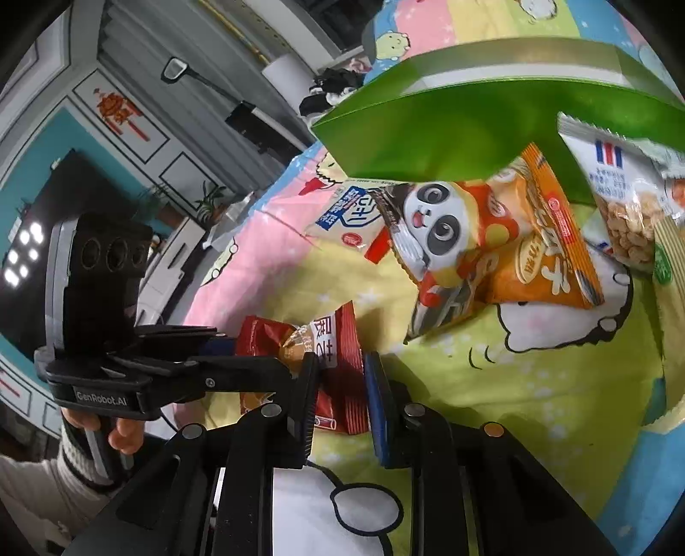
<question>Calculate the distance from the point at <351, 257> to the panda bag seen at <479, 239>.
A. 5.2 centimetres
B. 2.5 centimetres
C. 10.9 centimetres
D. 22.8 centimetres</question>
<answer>C</answer>
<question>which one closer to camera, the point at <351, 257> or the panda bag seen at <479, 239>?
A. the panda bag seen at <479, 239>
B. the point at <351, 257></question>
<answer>A</answer>
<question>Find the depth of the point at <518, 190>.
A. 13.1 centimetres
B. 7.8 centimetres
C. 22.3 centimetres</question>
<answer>B</answer>
